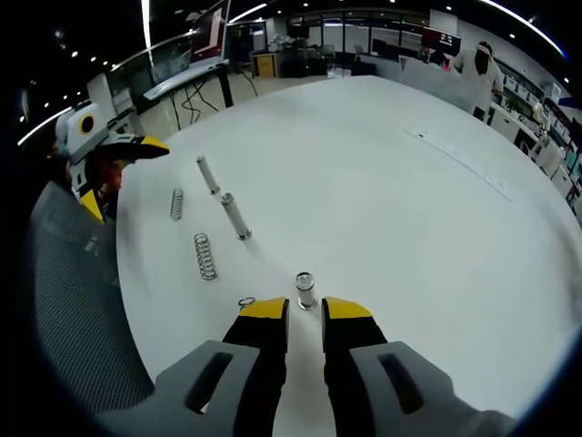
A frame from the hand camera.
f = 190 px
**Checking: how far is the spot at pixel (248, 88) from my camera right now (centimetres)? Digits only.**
315.0

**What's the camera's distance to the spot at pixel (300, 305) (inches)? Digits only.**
6.0

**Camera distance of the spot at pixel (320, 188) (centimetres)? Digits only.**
24.3

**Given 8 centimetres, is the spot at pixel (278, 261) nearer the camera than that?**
No

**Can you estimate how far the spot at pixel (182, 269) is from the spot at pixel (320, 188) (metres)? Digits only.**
0.193

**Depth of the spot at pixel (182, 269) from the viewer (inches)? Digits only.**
7.1

